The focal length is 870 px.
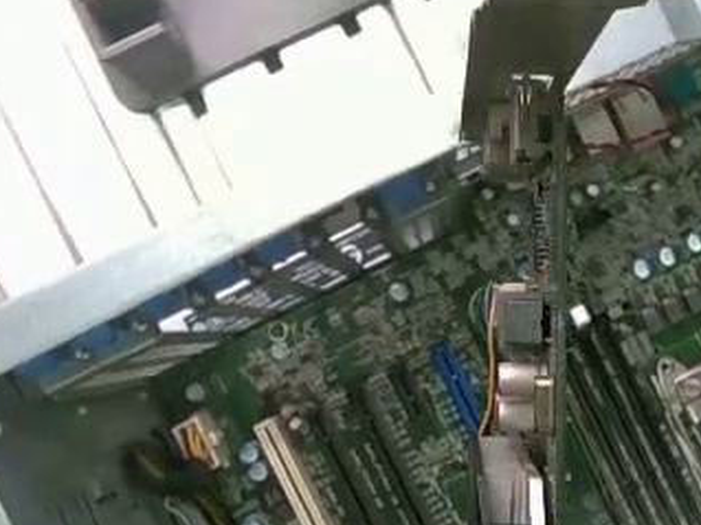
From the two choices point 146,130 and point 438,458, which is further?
point 146,130

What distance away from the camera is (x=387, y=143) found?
23.9cm

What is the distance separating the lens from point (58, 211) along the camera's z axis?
1.413 feet

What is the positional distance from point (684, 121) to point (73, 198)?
0.929 ft

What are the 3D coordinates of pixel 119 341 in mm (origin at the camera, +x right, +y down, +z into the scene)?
(-72, 26, 285)

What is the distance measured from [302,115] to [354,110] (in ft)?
0.081

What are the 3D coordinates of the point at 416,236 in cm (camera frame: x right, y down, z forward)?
(2.6, -1.0, 34.2)

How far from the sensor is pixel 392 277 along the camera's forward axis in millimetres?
387

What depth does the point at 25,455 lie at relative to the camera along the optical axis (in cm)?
27.3

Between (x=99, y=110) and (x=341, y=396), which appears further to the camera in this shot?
(x=99, y=110)

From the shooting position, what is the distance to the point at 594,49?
234 mm

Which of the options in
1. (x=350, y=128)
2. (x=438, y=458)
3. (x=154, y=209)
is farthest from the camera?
(x=154, y=209)

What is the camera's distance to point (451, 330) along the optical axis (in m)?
0.381

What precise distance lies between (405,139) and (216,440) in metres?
0.184

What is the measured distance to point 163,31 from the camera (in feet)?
1.259

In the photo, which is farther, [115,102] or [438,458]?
[115,102]

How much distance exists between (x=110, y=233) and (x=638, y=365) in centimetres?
25.0

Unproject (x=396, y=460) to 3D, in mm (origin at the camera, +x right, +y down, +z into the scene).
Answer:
(21, 88, 379)

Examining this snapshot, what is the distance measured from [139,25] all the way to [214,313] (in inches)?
6.40

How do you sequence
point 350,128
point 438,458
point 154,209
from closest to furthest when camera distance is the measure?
point 350,128
point 438,458
point 154,209

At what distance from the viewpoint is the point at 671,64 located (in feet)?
1.160

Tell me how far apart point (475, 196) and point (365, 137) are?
15.3 centimetres

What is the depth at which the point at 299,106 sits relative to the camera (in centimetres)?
41.8
